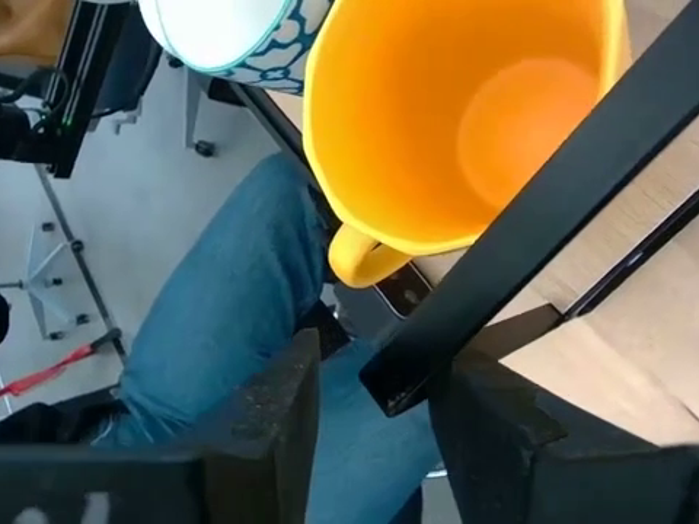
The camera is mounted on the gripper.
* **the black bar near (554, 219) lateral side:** right
